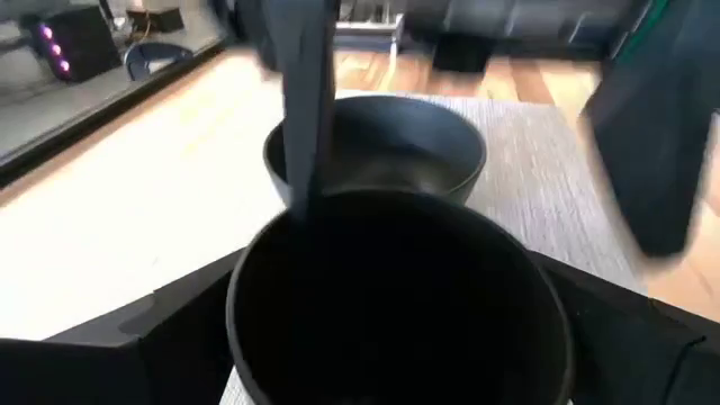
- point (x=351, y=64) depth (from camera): 60 centimetres.
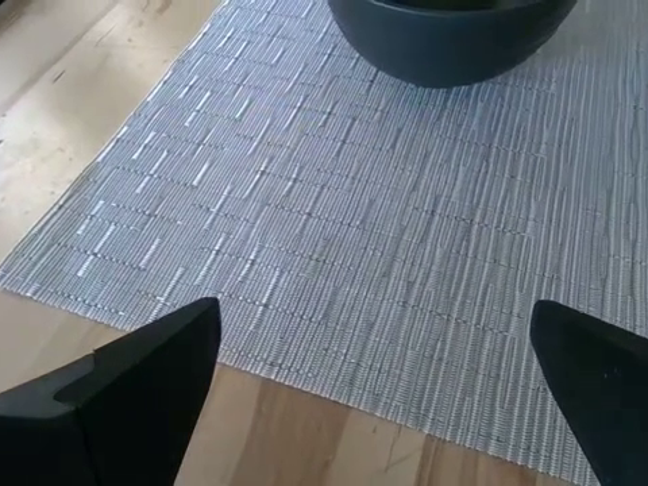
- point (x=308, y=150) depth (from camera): 26 centimetres.
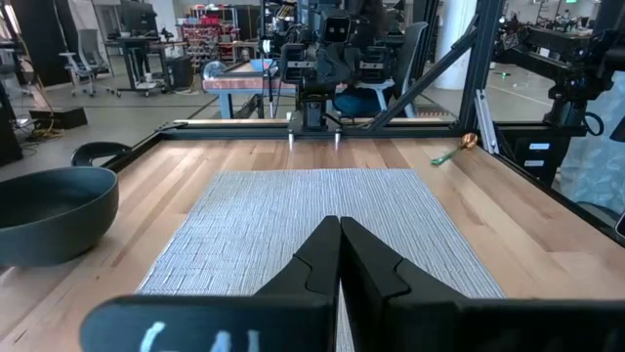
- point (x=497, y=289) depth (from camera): 31 centimetres.
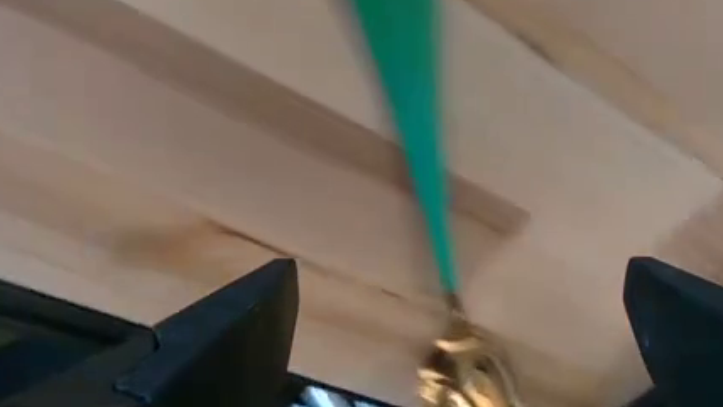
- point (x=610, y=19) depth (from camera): 11 centimetres.
